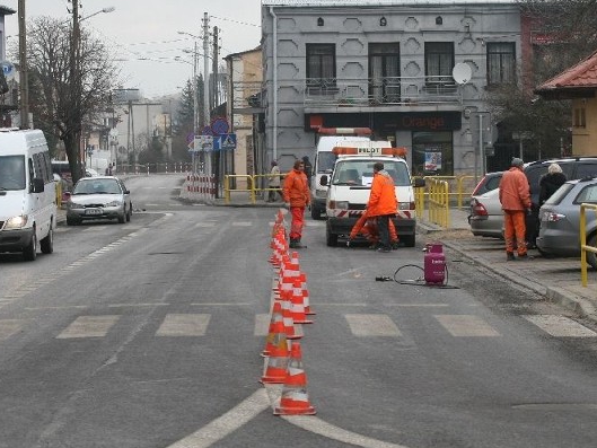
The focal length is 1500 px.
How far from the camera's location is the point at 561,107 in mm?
48920

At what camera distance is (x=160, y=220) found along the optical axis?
44.1 metres

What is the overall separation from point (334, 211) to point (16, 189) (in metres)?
6.49

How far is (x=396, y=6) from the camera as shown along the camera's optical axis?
6101 centimetres

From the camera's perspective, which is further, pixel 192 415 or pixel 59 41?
pixel 59 41

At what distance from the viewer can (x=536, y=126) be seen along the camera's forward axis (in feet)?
166

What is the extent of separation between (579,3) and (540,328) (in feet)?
91.5

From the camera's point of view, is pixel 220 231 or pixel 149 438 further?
pixel 220 231

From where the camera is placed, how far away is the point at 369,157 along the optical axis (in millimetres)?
32477

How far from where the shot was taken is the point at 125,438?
30.2 ft

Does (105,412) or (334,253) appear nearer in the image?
(105,412)

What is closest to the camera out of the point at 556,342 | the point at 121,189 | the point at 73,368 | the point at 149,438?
the point at 149,438

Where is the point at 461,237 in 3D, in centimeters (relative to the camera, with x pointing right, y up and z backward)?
(354, -29, -3269)

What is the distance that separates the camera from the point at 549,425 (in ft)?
32.3

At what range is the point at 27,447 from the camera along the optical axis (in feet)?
29.3

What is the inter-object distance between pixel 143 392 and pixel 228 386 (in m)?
0.68

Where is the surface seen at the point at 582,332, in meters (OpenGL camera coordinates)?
(3.01, -1.15, -15.89)

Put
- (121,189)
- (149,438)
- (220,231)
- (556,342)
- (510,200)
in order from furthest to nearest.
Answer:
1. (121,189)
2. (220,231)
3. (510,200)
4. (556,342)
5. (149,438)

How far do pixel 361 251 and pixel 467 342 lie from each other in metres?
14.0

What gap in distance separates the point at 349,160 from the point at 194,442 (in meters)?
23.4

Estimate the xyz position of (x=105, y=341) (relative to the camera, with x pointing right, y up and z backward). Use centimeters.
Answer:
(-189, -115, -1465)

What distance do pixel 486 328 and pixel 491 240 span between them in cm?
1554

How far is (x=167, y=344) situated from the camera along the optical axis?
14.4 meters
